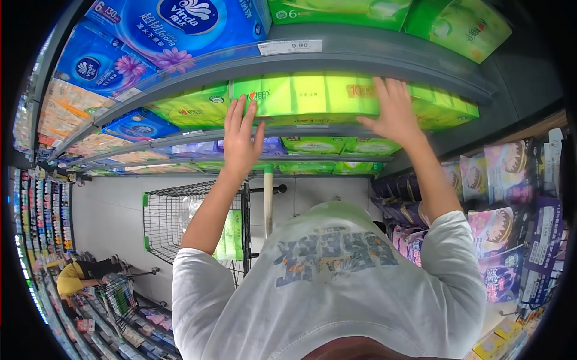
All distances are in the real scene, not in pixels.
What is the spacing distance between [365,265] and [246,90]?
383mm

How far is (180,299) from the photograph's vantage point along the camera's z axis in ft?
0.688

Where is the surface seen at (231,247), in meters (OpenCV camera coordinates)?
(-0.312, 0.328, 0.857)

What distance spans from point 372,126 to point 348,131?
0.300 m

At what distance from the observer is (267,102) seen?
13.37 inches

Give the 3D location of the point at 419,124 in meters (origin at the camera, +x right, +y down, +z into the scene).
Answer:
(0.374, -0.170, 0.434)

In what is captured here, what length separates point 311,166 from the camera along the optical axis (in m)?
1.181

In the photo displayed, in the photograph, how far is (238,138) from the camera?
0.320 metres

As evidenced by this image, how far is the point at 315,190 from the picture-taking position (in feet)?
4.962

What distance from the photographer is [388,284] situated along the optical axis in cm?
18.6

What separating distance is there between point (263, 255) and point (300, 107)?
291mm

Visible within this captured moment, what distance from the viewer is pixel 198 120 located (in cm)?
53.6

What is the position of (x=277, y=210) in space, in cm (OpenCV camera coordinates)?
(-12.0, 21.2, 139.2)

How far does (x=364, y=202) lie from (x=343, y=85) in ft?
4.128

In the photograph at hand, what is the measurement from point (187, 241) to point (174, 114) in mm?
409

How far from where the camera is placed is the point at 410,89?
1.019ft

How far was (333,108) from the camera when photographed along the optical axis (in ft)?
1.082

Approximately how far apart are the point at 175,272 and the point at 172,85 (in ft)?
1.352
